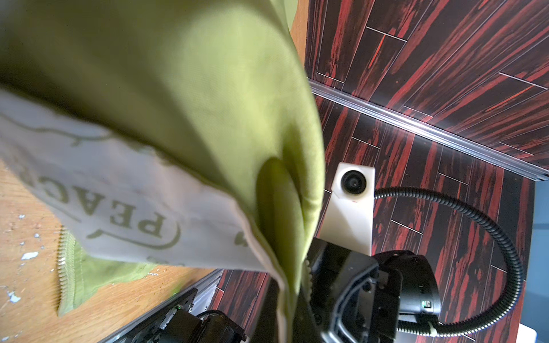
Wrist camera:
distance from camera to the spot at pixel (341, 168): 0.177 m
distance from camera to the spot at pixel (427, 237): 0.667 m
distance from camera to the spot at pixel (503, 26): 0.385 m
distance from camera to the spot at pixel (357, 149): 0.745 m
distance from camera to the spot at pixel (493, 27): 0.392 m
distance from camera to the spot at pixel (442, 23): 0.424 m
